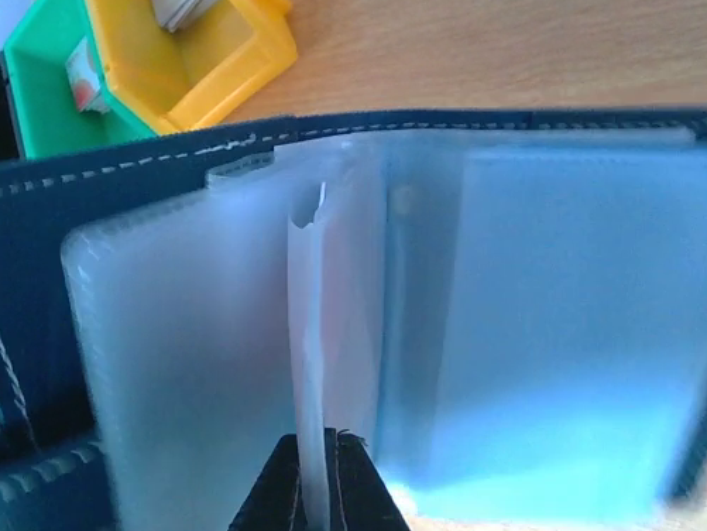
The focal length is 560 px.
Estimate the true distance between the surface at (13,386) and the surface at (377,182). Answer in cm.
about 7.1 cm

Quick check: how far is the surface at (572,12) from the surface at (50,36), in cm?
about 42.4 cm

What is the range offset of the surface at (50,36) behind the surface at (13,386), in cm?
about 38.4 cm

Which is closest to the camera between the surface at (40,329) and the surface at (377,182)?
the surface at (40,329)

Determine the additional camera distance of the surface at (572,12) over the surface at (361,504). Answer in cm.
about 22.3 cm

